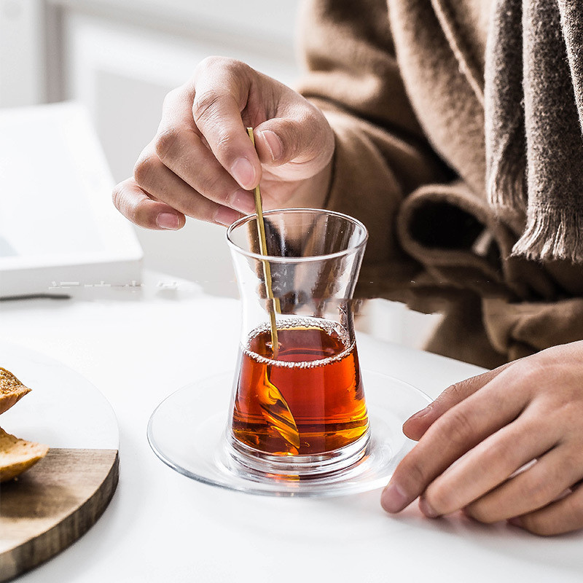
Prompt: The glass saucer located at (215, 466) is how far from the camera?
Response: 54.9 cm

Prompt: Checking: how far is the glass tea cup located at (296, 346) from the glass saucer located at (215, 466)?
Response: 6.1 cm

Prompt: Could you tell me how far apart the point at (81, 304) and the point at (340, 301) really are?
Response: 23.1 cm

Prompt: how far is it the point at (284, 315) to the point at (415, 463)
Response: 8.4 cm

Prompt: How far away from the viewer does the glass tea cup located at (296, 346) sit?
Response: 54.9 cm

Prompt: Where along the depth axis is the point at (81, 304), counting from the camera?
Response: 73.7 cm

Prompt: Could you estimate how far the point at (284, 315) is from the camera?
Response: 55.2 cm

